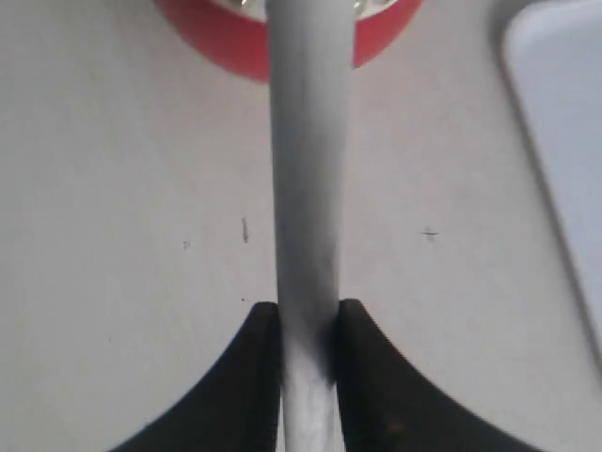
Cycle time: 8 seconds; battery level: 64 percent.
> Estimate depth: the white tray @ (564, 113). Use centimeters. Say it as you would aloud.
Twenty-eight centimetres
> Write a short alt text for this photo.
A gripper holding a long grey object over a pale tabletop.
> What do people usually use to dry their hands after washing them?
A towel
> What depth does the camera see point (360, 281) at in centimeters? Say it as you would aloud.
Twenty-six centimetres
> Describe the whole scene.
Two dark gripper fingers at the bottom hold a long, smooth grey object that runs up through the middle of the view. Behind it is a pale surface with a few small dark marks. A rounded red object is partly visible at the top, and a blurry white item with a dark edge sits at the right.
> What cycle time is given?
The cycle time is 8 seconds.
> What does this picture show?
A close view of a long, pale grey stick-like object held upright between dark gripper fingers above a light surface.
> How far does the camera sit from point (382, 358) in centimeters? Say it as you would aloud.
Nine centimetres
> distance from camera to the drum @ (236, 38) in centimeters? Say it as you would aloud.
Eighteen centimetres
